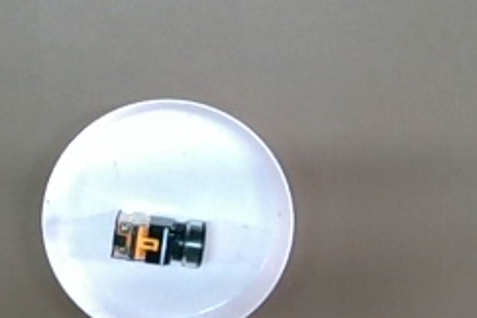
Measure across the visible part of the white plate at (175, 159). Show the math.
Real span ~ 18.6 cm
Edge pixels: (42, 221), (293, 221)
Span in the image = 293 - 42 = 251 px
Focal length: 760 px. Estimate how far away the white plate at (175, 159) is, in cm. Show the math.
Distance from the camera = focal length * real span / span in the image = 760 * 18.6 / 251 = 56.3 cm
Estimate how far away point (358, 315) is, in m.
0.601
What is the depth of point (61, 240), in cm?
57.1
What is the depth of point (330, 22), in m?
0.550
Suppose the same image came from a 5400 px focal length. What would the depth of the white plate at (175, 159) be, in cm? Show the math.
Distance from the camera = focal length * real span / span in the image = 5400 * 18.6 / 251 = 400.2 cm
